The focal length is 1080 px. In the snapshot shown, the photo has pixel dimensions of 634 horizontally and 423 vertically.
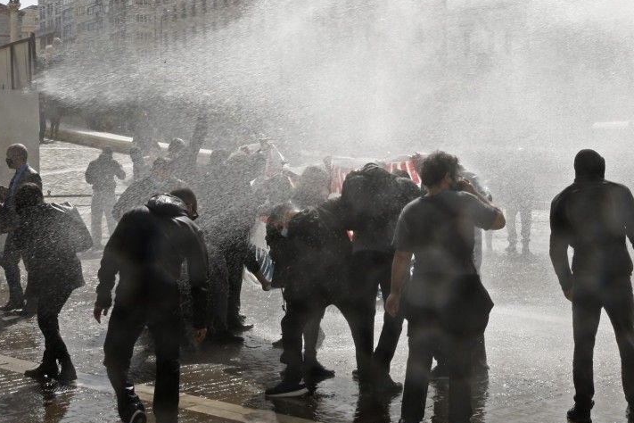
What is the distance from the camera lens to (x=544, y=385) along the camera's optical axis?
24.7 feet

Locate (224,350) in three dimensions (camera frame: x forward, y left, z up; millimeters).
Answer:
(9074, 779, -1165)

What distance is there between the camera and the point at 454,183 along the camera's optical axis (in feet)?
20.9

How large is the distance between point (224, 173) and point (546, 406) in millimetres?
4658

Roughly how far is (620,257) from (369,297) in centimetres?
170

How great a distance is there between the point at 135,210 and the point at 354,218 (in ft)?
5.38

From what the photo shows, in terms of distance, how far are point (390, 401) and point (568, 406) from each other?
45.7 inches

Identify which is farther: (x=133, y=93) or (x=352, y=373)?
(x=133, y=93)

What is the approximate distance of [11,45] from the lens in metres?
20.9

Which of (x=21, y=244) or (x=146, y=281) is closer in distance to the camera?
(x=146, y=281)

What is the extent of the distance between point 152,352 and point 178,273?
2757 mm

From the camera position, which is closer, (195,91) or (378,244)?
(378,244)

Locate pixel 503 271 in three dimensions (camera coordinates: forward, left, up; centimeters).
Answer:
(1429, -247, -80)

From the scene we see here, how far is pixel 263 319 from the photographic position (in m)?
10.7

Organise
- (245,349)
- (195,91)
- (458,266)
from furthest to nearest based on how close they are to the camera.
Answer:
(195,91)
(245,349)
(458,266)

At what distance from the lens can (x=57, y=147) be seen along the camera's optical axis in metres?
31.5

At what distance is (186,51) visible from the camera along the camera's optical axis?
42.1 metres

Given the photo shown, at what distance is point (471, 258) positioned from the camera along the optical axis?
6.27m

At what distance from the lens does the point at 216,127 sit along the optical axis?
1443 inches

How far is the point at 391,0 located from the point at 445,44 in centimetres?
324

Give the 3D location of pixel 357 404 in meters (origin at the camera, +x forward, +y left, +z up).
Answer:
(7.12, -0.26, -1.27)

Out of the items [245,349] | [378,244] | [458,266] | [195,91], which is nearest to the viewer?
[458,266]

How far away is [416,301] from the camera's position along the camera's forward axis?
20.5ft
